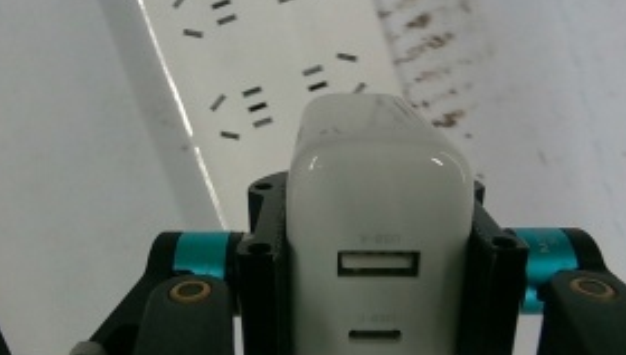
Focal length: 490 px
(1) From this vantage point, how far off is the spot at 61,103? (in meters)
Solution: The camera is 0.219 m from the spot at 61,103.
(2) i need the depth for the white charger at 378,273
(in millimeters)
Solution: About 85 mm from the camera.
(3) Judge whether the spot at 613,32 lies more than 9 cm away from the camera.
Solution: Yes.
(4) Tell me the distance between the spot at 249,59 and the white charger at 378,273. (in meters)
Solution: My estimate is 0.127 m.
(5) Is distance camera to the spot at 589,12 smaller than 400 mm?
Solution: Yes.
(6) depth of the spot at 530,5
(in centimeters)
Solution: 21.3 cm or so.
